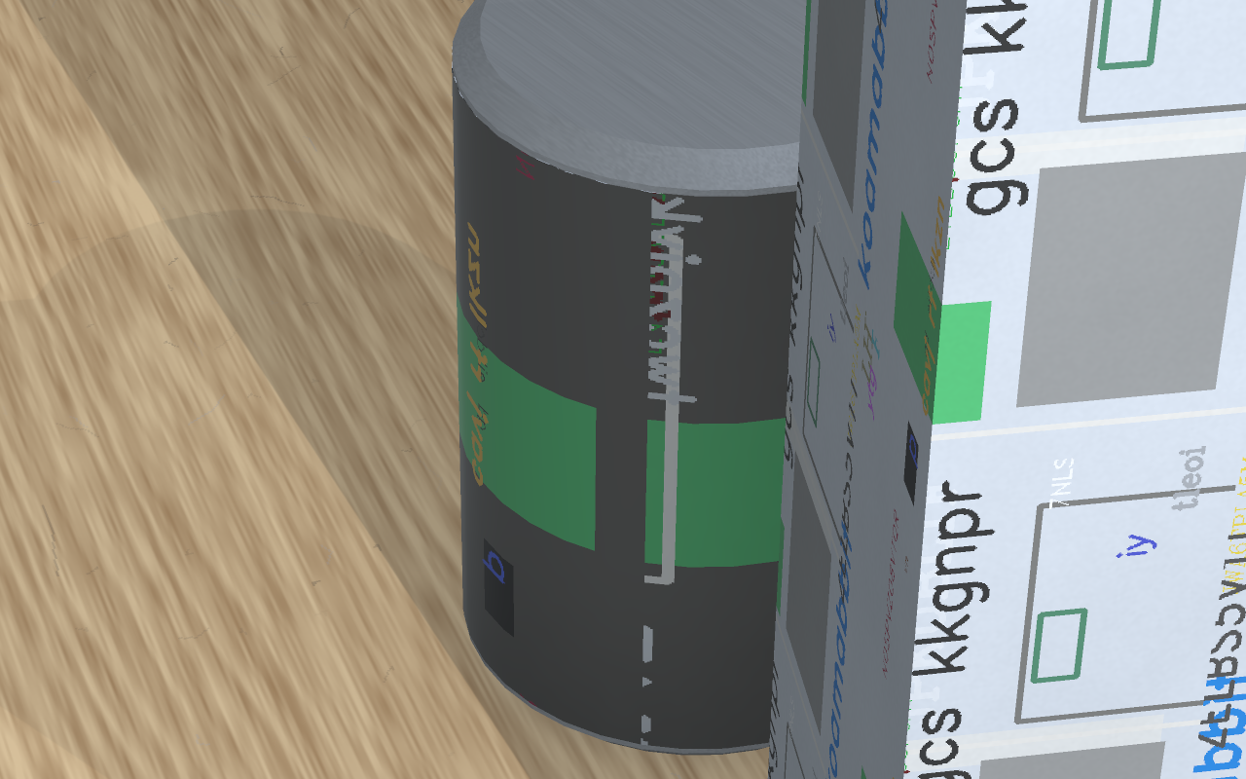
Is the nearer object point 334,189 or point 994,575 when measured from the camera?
point 994,575

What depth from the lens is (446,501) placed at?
0.574m

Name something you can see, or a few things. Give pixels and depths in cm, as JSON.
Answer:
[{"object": "can", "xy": [626, 355], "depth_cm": 47.7}]

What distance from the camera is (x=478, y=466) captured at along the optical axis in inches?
20.17

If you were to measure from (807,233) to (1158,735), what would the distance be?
75mm

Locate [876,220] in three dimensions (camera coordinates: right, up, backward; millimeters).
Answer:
(28, 19, -378)

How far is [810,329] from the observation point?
42.0cm

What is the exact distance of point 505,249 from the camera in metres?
0.480

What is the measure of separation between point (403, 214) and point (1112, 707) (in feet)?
0.932

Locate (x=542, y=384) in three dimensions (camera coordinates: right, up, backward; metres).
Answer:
(-0.012, 0.001, -0.488)

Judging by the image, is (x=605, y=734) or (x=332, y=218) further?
(x=332, y=218)

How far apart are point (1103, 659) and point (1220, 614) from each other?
0.046 feet

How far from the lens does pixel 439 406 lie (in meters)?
0.596

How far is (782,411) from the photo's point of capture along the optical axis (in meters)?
0.482

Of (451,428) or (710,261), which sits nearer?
(710,261)

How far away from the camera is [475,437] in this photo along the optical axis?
510 mm

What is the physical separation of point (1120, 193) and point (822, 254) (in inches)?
2.71

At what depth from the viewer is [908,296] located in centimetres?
36.5
